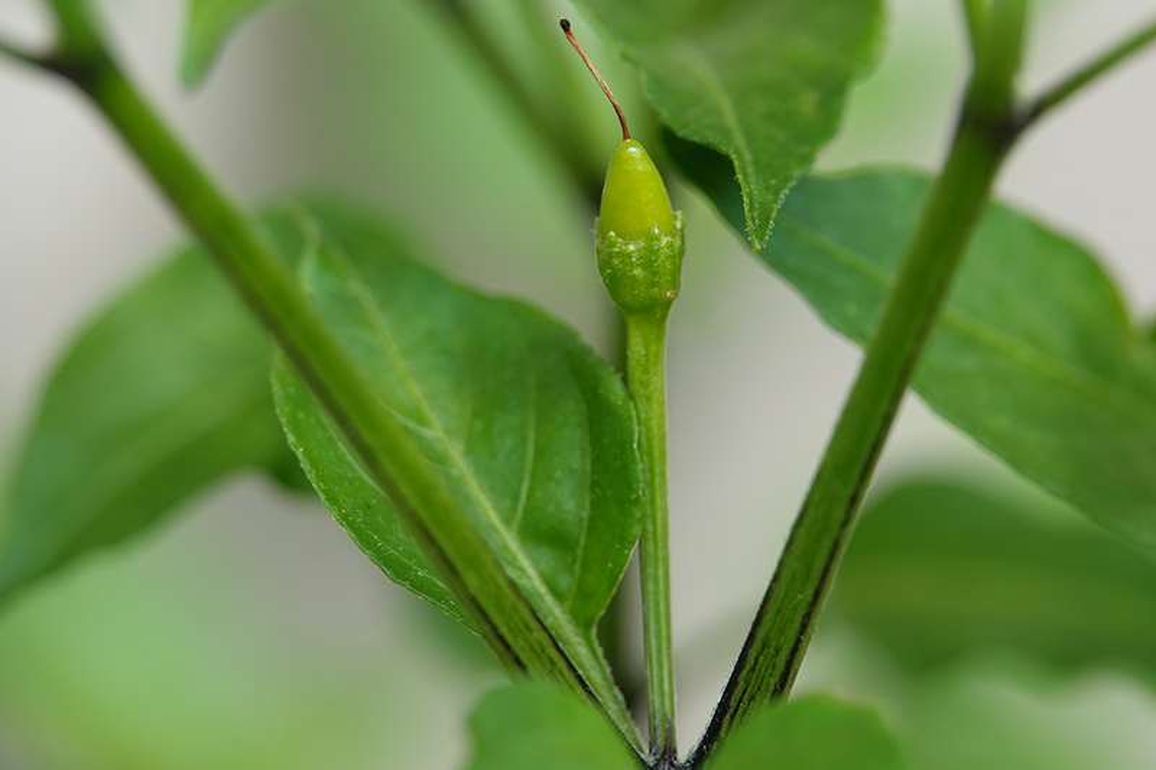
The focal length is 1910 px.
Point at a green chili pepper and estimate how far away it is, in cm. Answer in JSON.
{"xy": [635, 224], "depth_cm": 10.1}
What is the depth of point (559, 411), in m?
0.113
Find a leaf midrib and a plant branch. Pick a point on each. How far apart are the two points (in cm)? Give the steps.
Leaf midrib: at (470, 480), depth: about 11.4 cm
Plant branch: at (656, 523), depth: about 10.5 cm
Gap across the image: about 1.1 cm
Depth gap = 11.4 - 10.5 = 0.9 cm
Distance = sqrt(gap across the image^2 + depth gap^2) = sqrt(1.1^2 + 0.9^2) = 1.4 cm
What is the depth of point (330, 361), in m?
0.107
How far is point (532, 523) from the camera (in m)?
0.112
